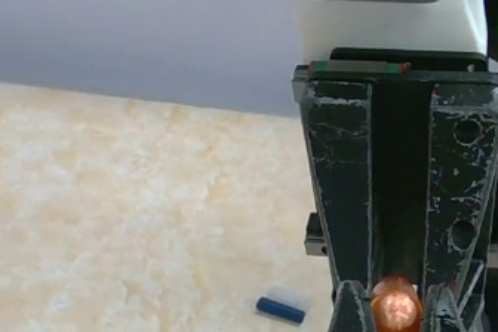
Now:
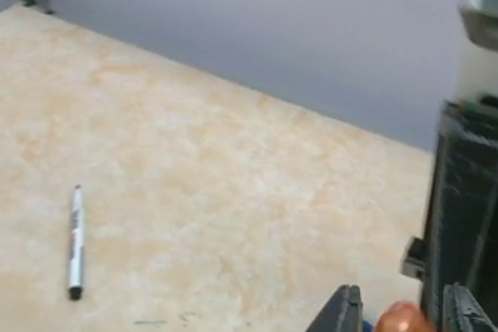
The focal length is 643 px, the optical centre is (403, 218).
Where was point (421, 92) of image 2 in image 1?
[284, 59]
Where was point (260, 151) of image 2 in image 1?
[139, 160]
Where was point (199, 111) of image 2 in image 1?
[62, 133]
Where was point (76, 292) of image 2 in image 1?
out of view
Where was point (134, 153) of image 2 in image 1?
[0, 194]
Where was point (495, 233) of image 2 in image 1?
[378, 202]
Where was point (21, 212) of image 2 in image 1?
out of view
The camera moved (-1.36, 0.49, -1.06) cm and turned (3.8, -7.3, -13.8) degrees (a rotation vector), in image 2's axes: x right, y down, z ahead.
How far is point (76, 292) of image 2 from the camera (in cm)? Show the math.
Match in image 1: out of view, so can't triangulate
Depth ≈ 51.4 cm
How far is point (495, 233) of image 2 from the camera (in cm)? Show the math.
Match in image 1: (378, 202)
Lens distortion: small
With the camera's turn undone = (378, 202) rotated by (-3.8, 7.3, 13.8) degrees = (459, 249)
Shift in x = 459 − 495 = -36 px
Pixels from centre = 459 − 403 = 56 px
Depth = (focal length × move right − pixels from centre × move ahead) ÷ shift = (643 × (-1.36) − 56 × (-1.06)) ÷ (-36) = (-874.48 − (-59.36)) ÷ (-36) = -815.12 ÷ (-36) = 22.6 cm
